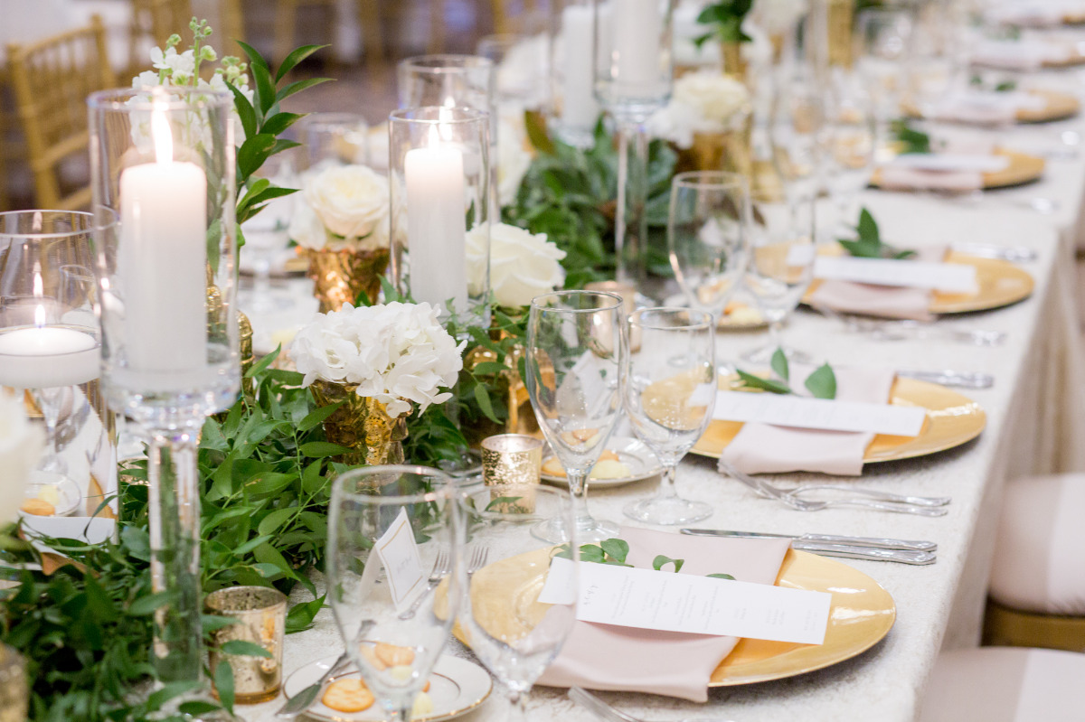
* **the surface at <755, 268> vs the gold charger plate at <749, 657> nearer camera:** the gold charger plate at <749, 657>
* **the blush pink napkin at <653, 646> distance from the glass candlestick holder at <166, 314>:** 0.44m
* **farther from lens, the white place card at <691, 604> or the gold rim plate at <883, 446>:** the gold rim plate
